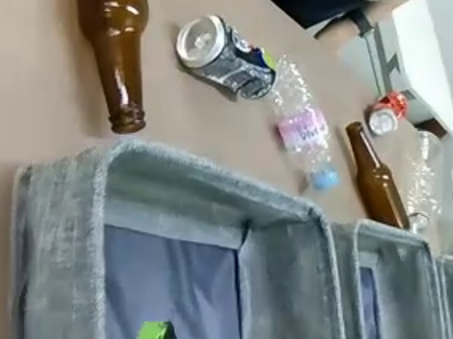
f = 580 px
The patterned can @ <213, 50> — depth (mm)? -> ~507 millimeters
How much jaw opening does the patterned can @ <213, 50> require (mm)? -> ~50 millimeters
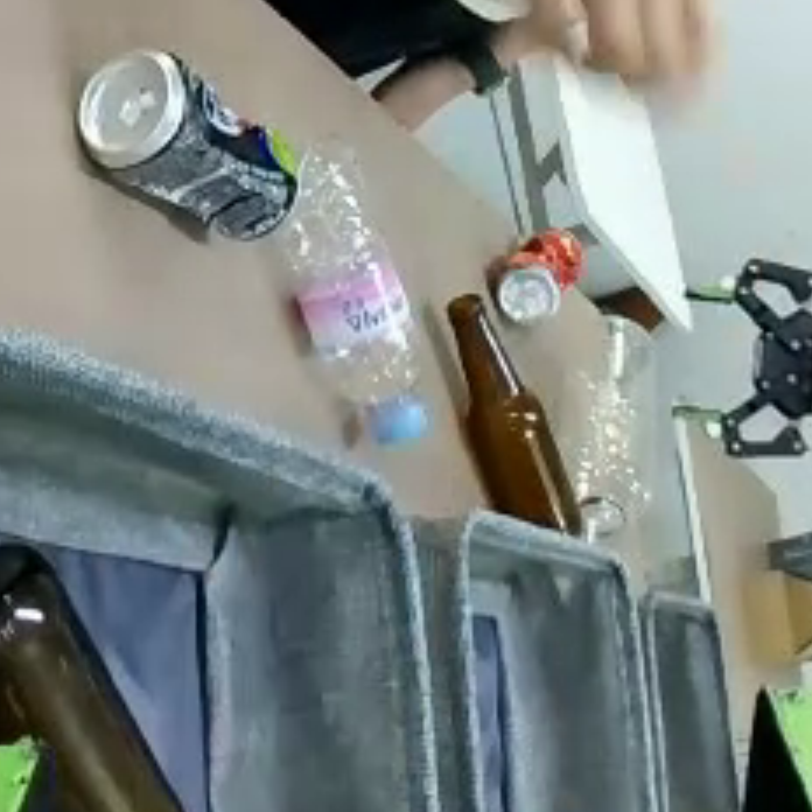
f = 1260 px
The patterned can @ <159, 127> — depth (mm)? -> ~499 millimeters
